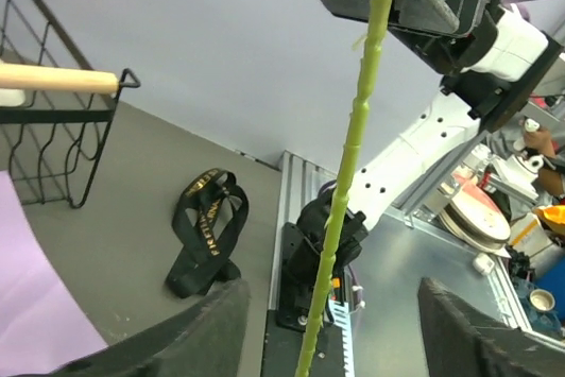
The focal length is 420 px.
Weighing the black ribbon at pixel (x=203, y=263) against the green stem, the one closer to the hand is the green stem.
